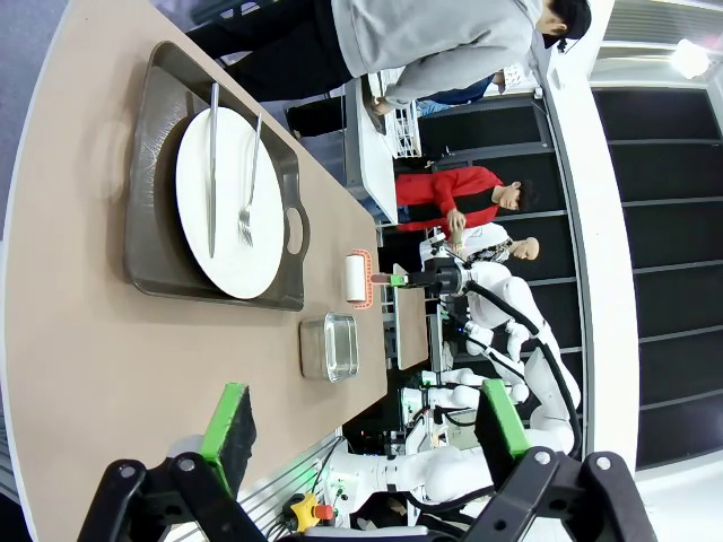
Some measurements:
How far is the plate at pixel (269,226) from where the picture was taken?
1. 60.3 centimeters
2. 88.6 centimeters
1
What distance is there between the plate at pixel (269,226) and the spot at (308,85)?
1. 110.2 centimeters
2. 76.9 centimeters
2
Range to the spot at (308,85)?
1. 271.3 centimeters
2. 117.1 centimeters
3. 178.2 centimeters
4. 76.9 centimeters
2
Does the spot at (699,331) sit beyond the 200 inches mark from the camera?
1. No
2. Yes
1
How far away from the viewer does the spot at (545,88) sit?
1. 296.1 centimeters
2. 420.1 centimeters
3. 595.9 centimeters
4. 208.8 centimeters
2
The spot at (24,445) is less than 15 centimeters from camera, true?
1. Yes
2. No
2
